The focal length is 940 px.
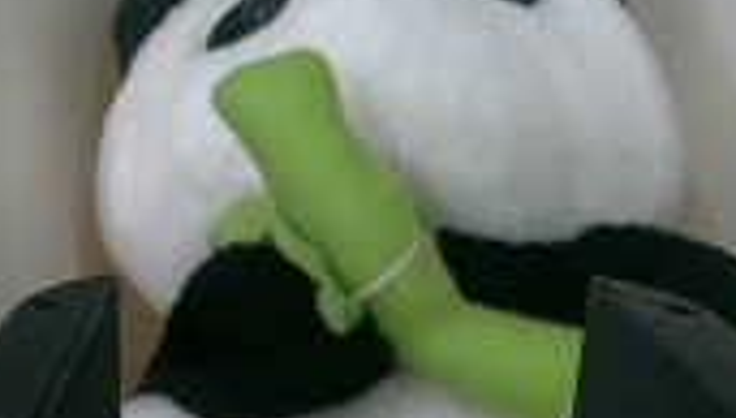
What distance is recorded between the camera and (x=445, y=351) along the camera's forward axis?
0.16 metres

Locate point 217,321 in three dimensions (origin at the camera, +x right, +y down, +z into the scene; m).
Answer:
(-0.028, 0.021, 0.169)

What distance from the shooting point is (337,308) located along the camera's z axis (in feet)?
0.52

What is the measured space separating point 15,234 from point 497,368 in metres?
0.11

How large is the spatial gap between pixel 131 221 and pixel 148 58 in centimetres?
4.2

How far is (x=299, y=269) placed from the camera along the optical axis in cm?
16.4

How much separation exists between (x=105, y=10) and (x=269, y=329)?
0.14m

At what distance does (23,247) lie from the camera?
0.21 meters

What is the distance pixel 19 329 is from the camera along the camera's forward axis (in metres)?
0.09

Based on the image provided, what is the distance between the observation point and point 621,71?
0.693 feet

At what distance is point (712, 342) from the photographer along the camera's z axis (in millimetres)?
89

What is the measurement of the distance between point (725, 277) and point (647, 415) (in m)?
0.10

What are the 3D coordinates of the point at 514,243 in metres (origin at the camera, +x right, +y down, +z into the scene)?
(0.028, 0.007, 0.190)

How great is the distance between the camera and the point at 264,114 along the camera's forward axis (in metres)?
0.16

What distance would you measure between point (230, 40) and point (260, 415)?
0.271ft

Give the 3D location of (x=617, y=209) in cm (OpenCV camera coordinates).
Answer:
(5.1, 0.0, 20.3)

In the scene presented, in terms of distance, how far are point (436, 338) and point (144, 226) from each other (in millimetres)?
77

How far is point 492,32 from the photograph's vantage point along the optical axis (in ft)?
0.64
